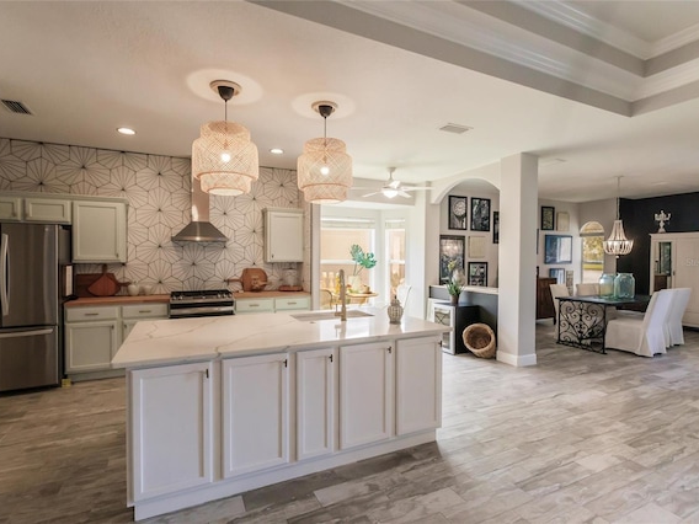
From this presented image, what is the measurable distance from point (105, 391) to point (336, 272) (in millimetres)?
4431

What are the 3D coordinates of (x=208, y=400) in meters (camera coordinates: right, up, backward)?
(-0.77, -0.76, -1.99)

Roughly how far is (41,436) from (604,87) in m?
5.17

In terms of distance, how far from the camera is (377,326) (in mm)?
2701

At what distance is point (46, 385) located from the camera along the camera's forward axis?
355 centimetres

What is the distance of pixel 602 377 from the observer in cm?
432

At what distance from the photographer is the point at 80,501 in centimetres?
200

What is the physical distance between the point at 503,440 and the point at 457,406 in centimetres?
65

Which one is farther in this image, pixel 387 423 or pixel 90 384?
pixel 90 384

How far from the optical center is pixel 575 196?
7.90 metres

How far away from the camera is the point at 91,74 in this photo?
248 cm

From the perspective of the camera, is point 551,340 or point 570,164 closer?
point 570,164

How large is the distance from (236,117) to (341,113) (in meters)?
0.95

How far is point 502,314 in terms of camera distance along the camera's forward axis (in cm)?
481

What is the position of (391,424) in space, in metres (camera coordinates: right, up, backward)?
(0.29, -1.12, -2.54)

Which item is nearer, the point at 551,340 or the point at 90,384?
the point at 90,384

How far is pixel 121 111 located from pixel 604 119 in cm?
426

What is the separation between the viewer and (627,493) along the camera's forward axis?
7.22 feet

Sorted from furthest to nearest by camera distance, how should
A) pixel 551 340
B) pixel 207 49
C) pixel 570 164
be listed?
pixel 551 340 > pixel 570 164 > pixel 207 49

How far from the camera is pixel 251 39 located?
2074 millimetres

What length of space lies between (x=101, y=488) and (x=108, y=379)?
2.18 metres

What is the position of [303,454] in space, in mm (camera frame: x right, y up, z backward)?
(-286, -1180, -2248)

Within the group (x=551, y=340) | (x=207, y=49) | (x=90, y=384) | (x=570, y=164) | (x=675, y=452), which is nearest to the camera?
(x=207, y=49)
